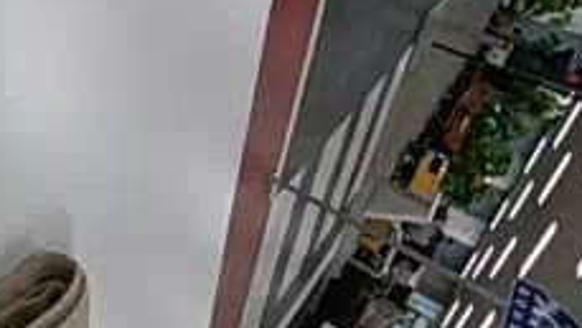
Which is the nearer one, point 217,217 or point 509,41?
point 217,217

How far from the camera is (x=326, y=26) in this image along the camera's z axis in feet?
11.250

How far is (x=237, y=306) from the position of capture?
459.6cm

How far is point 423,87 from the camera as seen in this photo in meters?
8.273

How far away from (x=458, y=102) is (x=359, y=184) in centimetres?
446.0

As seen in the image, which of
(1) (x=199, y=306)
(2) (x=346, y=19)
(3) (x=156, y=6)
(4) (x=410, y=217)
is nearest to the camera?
(3) (x=156, y=6)

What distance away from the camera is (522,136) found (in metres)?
11.211

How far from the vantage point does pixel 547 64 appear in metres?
8.944

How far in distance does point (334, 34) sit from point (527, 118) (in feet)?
27.182

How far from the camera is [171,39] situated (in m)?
0.359

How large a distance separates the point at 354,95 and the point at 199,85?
180.56 inches

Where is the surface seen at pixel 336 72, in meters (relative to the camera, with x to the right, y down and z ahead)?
(0.323, -0.677, 4.112)

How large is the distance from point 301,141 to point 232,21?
3623mm

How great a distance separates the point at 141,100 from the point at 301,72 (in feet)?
10.082

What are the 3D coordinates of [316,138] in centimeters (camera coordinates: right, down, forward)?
(18.2, -20.5, 439.4)

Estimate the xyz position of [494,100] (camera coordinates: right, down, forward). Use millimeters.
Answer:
(3719, -1217, 10917)

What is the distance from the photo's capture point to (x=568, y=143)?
33.737 feet

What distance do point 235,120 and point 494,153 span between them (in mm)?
10969

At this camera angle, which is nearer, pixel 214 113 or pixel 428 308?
pixel 214 113

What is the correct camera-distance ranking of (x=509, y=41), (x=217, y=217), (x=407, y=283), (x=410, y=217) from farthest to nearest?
(x=407, y=283) → (x=509, y=41) → (x=410, y=217) → (x=217, y=217)

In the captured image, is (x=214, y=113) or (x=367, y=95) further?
(x=367, y=95)

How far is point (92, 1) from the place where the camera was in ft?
0.890

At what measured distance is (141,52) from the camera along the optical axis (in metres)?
0.334
